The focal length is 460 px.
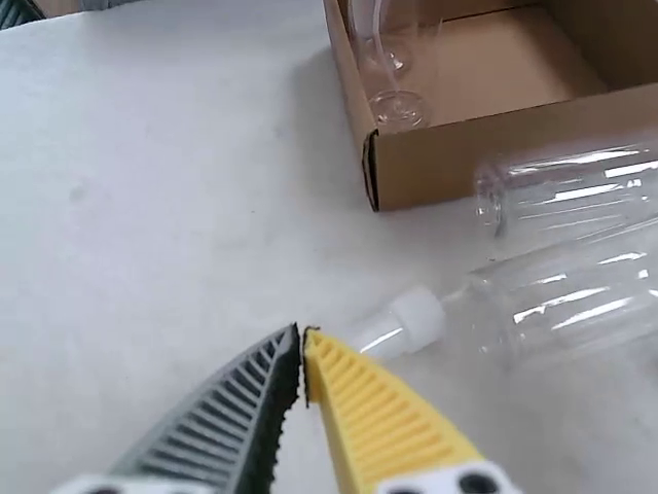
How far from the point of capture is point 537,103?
323mm

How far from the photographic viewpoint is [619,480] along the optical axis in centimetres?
18.7

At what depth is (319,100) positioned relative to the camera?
0.341 m

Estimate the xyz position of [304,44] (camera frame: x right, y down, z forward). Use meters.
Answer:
(-0.021, -0.166, 0.380)

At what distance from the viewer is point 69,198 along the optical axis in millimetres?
321

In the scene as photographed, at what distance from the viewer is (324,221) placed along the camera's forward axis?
0.912ft

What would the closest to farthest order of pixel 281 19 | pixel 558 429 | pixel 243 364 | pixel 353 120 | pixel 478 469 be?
pixel 478 469, pixel 243 364, pixel 558 429, pixel 353 120, pixel 281 19

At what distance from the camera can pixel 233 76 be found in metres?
0.370

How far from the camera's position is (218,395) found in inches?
3.97

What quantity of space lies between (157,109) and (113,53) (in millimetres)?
101

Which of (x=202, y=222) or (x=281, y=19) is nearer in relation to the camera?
(x=202, y=222)

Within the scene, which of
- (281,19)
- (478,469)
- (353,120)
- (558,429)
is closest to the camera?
(478,469)

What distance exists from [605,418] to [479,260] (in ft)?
0.299

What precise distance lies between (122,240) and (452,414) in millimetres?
219

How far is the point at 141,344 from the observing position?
250 mm

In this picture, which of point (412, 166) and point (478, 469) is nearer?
point (478, 469)

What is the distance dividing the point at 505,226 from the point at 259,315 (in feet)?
0.472

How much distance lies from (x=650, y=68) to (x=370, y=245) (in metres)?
0.209

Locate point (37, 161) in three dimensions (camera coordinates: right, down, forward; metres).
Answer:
(-0.219, -0.065, 0.348)

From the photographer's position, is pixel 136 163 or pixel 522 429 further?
pixel 136 163

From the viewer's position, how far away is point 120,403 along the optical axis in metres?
0.234

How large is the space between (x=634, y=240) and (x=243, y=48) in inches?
12.51

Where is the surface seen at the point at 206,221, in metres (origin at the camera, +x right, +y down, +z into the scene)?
(-0.078, -0.017, 0.292)
